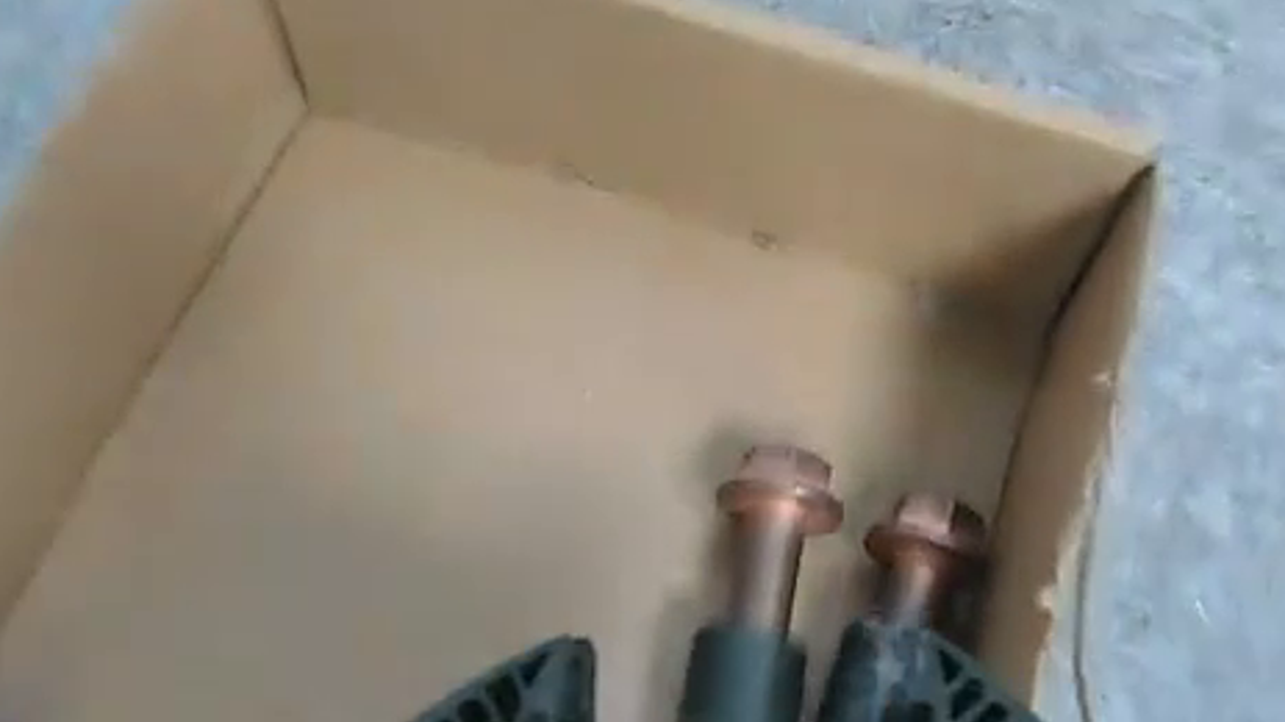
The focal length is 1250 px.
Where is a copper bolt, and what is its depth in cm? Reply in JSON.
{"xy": [778, 501], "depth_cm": 19.7}
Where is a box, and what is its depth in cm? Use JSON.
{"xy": [359, 356], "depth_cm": 22.2}
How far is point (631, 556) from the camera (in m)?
0.208
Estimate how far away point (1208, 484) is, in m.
0.217
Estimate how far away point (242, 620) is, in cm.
20.2
